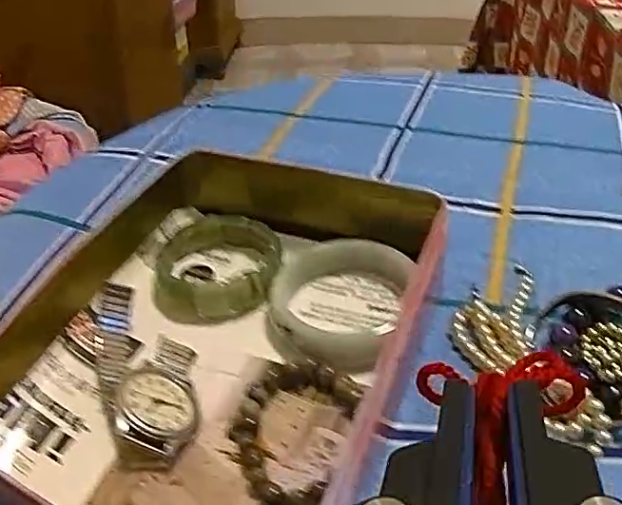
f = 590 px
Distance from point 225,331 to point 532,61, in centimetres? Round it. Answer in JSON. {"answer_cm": 104}
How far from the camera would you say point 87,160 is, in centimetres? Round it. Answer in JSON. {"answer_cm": 39}
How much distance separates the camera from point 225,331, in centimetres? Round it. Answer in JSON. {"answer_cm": 27}
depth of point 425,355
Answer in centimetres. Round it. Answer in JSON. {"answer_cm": 25}
